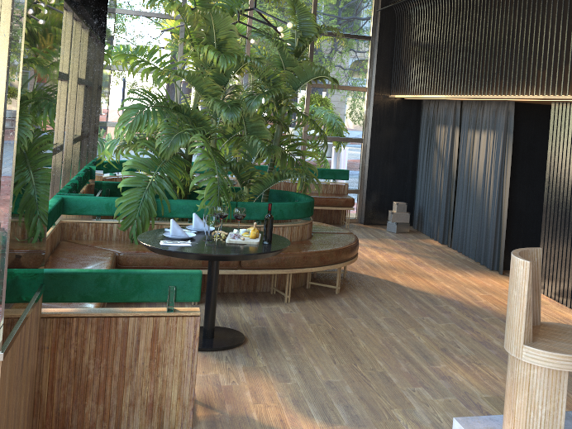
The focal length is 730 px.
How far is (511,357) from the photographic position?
145 inches

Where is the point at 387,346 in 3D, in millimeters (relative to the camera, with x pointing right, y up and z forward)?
(780, -1003, 5715)

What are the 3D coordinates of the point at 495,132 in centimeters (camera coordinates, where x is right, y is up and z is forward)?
(252, 97, 859)

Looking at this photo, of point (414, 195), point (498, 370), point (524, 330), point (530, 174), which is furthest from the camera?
point (414, 195)

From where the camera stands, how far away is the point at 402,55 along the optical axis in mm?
10816

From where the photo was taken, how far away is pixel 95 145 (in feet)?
22.4

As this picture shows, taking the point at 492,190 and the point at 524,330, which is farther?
the point at 492,190

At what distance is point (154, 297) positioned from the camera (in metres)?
4.11

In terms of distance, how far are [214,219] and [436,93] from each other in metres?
5.04

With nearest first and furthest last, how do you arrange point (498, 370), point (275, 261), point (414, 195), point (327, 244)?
point (498, 370) → point (275, 261) → point (327, 244) → point (414, 195)

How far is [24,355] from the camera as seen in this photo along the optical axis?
3.58m

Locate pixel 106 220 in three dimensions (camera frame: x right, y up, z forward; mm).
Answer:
(-1575, -32, 6877)

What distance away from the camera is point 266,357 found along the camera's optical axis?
5.40 m

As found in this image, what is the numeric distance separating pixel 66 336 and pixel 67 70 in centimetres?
334

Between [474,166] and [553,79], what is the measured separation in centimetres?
287

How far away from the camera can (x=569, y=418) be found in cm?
412

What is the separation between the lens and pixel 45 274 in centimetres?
400

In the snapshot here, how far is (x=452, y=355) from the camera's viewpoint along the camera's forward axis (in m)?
5.58

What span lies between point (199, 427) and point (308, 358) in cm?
131

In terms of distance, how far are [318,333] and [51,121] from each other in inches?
117

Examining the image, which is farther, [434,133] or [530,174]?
[434,133]

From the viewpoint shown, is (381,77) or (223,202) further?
(381,77)

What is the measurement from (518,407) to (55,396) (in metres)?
2.33
